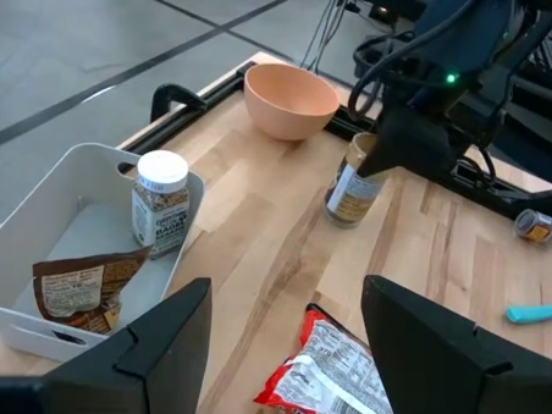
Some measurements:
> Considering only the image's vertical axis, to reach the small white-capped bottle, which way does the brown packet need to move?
up
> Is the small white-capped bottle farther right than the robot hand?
no
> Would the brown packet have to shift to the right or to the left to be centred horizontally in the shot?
right
